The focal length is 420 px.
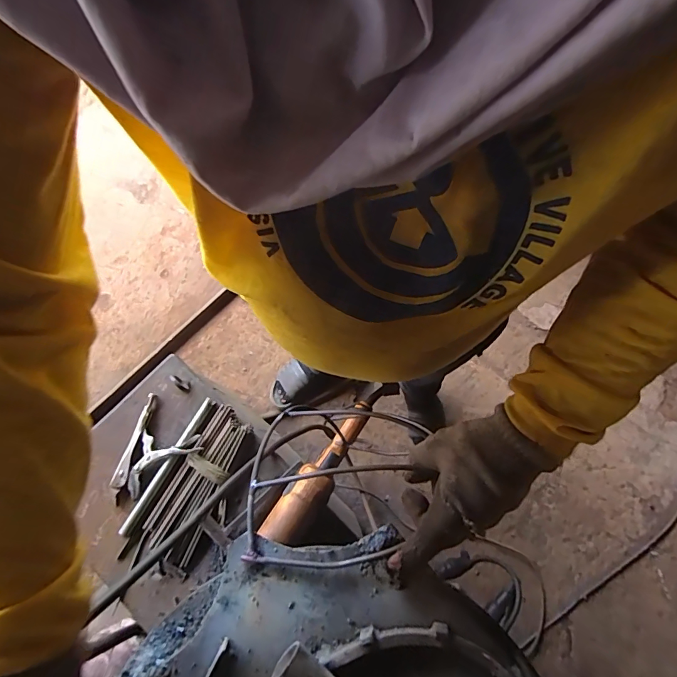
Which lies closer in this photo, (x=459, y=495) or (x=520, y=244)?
(x=520, y=244)

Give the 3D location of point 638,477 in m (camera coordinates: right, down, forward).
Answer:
(0.832, 0.385, 1.175)

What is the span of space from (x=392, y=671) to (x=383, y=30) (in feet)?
1.43

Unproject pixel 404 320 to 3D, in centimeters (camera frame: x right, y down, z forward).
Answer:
(4.2, -1.2, 27.4)

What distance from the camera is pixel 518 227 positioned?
0.684 ft

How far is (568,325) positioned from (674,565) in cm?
119.6

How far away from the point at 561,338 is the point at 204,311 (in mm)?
1141

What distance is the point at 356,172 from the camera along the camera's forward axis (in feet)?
0.50

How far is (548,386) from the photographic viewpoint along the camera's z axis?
33.6 centimetres

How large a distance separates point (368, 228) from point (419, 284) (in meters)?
0.04

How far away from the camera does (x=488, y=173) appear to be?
0.18m

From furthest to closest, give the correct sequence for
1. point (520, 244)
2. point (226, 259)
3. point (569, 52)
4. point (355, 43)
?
point (226, 259)
point (520, 244)
point (355, 43)
point (569, 52)

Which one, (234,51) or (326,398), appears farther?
(326,398)

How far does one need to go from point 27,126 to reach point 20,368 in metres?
0.12

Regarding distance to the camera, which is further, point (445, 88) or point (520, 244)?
point (520, 244)

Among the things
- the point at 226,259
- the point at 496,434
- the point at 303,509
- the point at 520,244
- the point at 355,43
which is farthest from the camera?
the point at 303,509

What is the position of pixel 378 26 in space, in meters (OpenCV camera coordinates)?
(0.012, -0.098, 0.133)

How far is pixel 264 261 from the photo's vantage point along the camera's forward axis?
0.29 metres

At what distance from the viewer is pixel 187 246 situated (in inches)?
56.58

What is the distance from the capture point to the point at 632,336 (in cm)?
30.1

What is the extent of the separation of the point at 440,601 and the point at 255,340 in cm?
102.4

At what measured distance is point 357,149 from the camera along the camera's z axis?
15.1 centimetres

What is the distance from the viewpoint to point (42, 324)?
0.747 feet
